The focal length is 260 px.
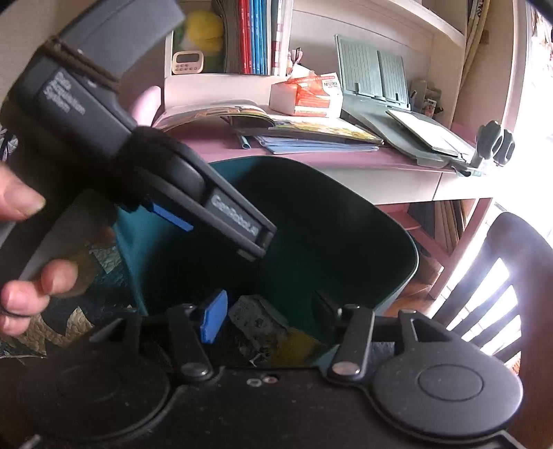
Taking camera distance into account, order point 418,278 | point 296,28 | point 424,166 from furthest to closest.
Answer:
point 418,278 → point 296,28 → point 424,166

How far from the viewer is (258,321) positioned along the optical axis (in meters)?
0.38

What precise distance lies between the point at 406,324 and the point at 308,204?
229 millimetres

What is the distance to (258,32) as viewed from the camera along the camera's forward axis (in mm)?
463

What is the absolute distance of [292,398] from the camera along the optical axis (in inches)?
1.87

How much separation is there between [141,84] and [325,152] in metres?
0.63

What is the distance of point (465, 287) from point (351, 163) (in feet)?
0.90

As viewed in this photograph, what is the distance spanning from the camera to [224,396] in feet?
0.15

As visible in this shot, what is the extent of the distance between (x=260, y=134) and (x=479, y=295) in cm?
43.0

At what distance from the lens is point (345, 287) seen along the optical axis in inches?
10.87

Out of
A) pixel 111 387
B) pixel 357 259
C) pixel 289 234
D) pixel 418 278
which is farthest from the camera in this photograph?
pixel 418 278

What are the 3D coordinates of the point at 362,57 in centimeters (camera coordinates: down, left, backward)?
(-56.0, -28.5, -63.9)

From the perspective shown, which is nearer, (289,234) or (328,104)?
(289,234)

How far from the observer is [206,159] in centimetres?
29.0

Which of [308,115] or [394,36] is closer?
[308,115]

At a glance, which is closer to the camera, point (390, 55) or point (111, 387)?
point (111, 387)

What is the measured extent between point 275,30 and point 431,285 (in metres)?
1.30

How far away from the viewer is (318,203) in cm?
28.7

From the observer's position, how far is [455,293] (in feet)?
1.12

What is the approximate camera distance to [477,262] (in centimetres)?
30.0

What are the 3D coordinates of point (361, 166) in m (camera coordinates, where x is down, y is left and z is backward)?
(-0.101, -0.132, -0.361)

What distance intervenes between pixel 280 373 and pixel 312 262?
258 millimetres

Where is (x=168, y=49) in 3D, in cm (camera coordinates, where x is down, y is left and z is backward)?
(-42.9, 24.3, -44.5)
